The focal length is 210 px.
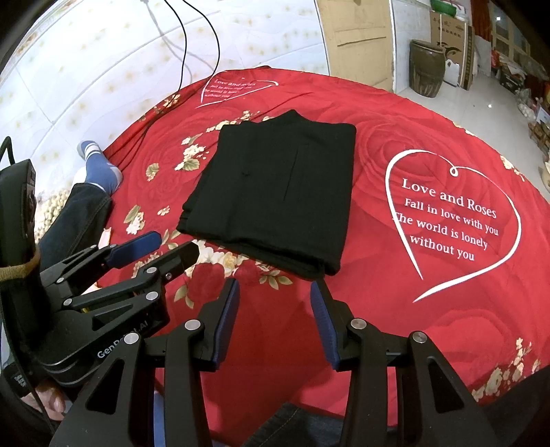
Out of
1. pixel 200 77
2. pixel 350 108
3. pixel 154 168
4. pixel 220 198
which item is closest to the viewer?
pixel 220 198

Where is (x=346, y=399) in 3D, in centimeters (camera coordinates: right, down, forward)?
(6.3, 14.5, 13.1)

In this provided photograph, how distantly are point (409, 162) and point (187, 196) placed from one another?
0.316 m

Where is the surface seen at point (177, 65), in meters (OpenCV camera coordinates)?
(-0.274, -0.472, 0.421)

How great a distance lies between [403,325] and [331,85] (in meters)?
0.485

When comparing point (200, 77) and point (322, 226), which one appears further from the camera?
point (200, 77)

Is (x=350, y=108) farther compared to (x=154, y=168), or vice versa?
(x=154, y=168)

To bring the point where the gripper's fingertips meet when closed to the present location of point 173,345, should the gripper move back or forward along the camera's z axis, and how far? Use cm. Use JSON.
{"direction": "back", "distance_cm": 6.7}

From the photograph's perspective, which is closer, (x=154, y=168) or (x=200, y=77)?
(x=154, y=168)

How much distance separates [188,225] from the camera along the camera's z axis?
22.2 centimetres

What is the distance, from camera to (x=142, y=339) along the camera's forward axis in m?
0.064

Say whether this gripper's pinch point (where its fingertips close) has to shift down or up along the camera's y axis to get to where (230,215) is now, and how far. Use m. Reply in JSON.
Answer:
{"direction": "up", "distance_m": 0.053}

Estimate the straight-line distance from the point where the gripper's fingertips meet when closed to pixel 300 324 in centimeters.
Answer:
7.3

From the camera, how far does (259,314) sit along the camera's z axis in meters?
0.192

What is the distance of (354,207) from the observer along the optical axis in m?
0.219

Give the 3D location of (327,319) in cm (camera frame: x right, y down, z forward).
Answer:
(2.4, 3.8, 8.4)

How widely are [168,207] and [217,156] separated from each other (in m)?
0.111

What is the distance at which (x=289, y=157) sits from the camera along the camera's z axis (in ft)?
0.795

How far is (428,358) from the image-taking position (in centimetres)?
5.3

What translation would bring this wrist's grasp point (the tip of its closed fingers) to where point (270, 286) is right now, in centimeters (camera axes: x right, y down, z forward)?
(-0.4, 1.8, 7.4)

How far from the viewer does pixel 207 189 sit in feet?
0.807

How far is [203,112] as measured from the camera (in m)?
0.423

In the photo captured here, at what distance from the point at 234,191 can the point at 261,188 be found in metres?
0.033

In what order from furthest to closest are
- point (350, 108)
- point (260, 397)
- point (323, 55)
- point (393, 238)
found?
point (323, 55) > point (350, 108) > point (393, 238) > point (260, 397)

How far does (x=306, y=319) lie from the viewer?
0.179 metres

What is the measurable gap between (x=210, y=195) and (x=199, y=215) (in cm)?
2.9

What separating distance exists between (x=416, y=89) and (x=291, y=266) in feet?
6.548
